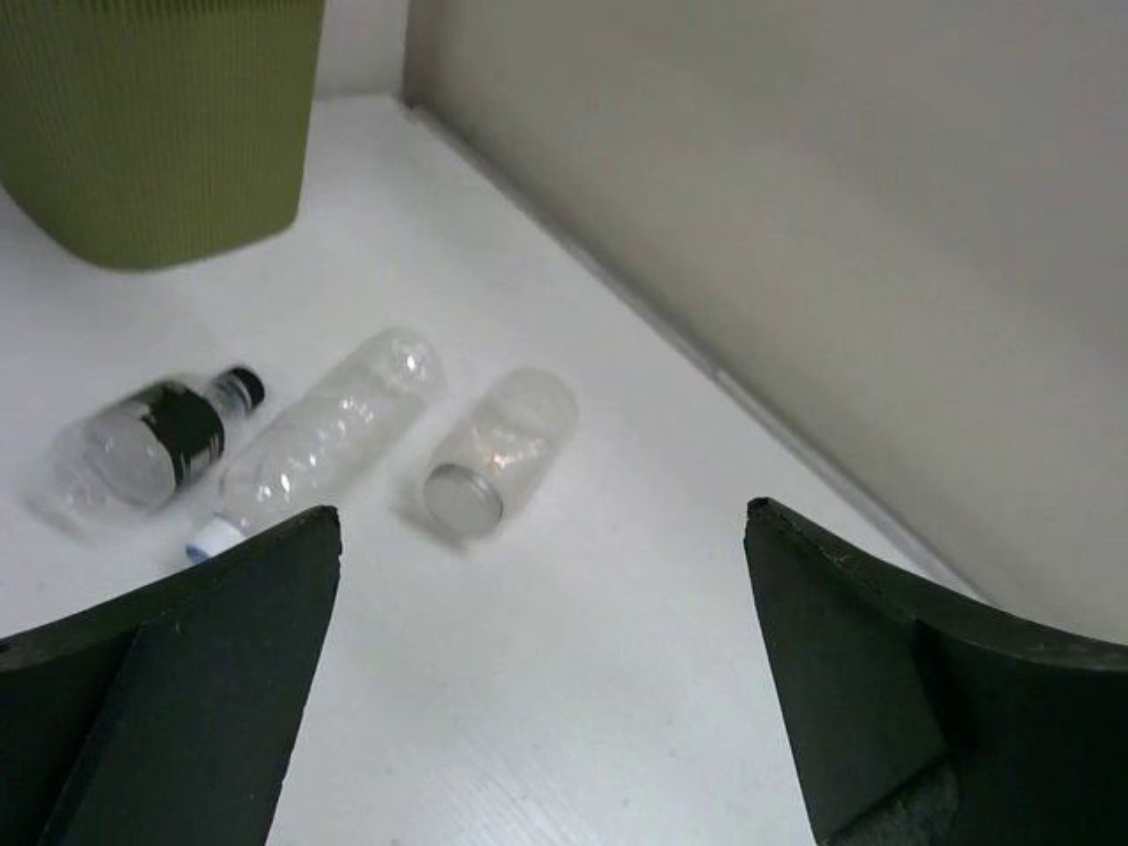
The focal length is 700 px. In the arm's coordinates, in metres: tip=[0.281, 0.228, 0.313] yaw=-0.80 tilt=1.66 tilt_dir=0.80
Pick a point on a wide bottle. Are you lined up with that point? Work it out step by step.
Wide bottle: at (503, 450)
Going straight down, the gripper lands: below the picture
Gap right in the picture: about 0.033 m
Gap up in the picture: about 0.222 m
Picture right, in the arm's axes = (cos(yaw), sin(yaw)) = (cos(-0.80), sin(-0.80)) = (0.697, -0.717)
Picture up, in the arm's axes = (-sin(yaw), cos(yaw)) = (0.717, 0.697)
Move = gap right * picture right + gap up * picture up = 0.033 * (0.697, -0.717) + 0.222 * (0.717, 0.697) = (0.182, 0.131) m
Goal = tip + move = (0.281, 0.228) + (0.182, 0.131) = (0.463, 0.359) m
Distance to move = sqrt(0.182^2 + 0.131^2) = 0.224 m
Lined up (within 0.02 m)? 0.224 >= 0.02, so no
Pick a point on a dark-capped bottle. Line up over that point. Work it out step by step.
Dark-capped bottle: at (143, 446)
Going straight down, the gripper lands: below the picture
Gap right in the picture: about -0.167 m
Gap up in the picture: about 0.171 m
Picture right, in the arm's axes = (cos(yaw), sin(yaw)) = (cos(-0.80), sin(-0.80)) = (0.697, -0.717)
Picture up, in the arm's axes = (-sin(yaw), cos(yaw)) = (0.717, 0.697)
Move = gap right * picture right + gap up * picture up = -0.167 * (0.697, -0.717) + 0.171 * (0.717, 0.697) = (0.006, 0.239) m
Goal = tip + move = (0.281, 0.228) + (0.006, 0.239) = (0.287, 0.467) m
Distance to move = sqrt(0.006^2 + 0.239^2) = 0.239 m
Lined up before the move (within 0.02 m)? 0.239 >= 0.02, so no
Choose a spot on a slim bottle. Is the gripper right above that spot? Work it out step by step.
Slim bottle: at (326, 432)
Going straight down, the gripper lands: below the picture
Gap right in the picture: about -0.078 m
Gap up in the picture: about 0.221 m
Picture right, in the arm's axes = (cos(yaw), sin(yaw)) = (cos(-0.80), sin(-0.80)) = (0.697, -0.717)
Picture up, in the arm's axes = (-sin(yaw), cos(yaw)) = (0.717, 0.697)
Move = gap right * picture right + gap up * picture up = -0.078 * (0.697, -0.717) + 0.221 * (0.717, 0.697) = (0.104, 0.210) m
Goal = tip + move = (0.281, 0.228) + (0.104, 0.210) = (0.385, 0.438) m
Distance to move = sqrt(0.104^2 + 0.210^2) = 0.234 m
Lined up (within 0.02 m)? 0.234 >= 0.02, so no
